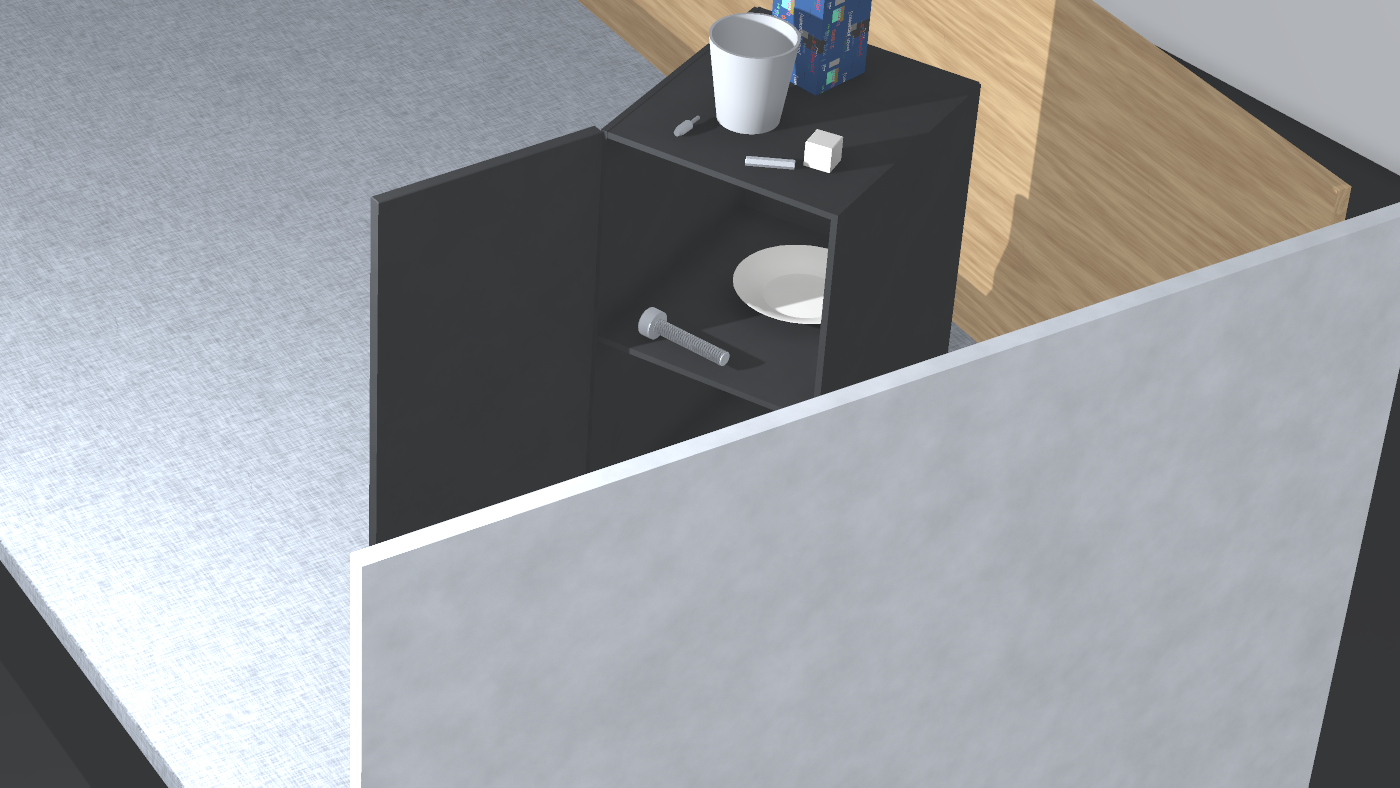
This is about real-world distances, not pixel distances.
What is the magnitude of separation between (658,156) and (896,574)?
1.690ft

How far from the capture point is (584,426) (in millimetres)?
3616

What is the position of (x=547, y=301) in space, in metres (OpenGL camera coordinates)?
(-0.154, 0.093, -3.486)

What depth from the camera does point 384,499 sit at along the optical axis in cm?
349.3

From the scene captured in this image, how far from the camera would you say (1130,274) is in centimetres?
396.8

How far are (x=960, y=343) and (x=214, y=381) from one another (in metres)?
0.86

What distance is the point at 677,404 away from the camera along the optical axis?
12.454 feet

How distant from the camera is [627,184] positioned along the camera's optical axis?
11.452 feet

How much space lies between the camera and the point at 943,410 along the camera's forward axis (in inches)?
120.39

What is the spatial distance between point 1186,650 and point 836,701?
45.4 centimetres

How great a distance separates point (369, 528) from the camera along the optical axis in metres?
3.52

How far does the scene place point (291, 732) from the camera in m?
3.40

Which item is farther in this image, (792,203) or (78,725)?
(78,725)

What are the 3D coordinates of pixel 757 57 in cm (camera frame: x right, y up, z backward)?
(5.6, 32.6, -335.7)

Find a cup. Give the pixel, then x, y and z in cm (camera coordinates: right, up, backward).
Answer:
(751, 69), at (5.0, 31.5, -336.4)

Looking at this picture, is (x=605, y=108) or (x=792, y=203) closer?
(x=792, y=203)

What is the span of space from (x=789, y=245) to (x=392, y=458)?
0.50 m

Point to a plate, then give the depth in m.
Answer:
(784, 282), 3.643 m

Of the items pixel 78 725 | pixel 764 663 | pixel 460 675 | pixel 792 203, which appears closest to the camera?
pixel 460 675
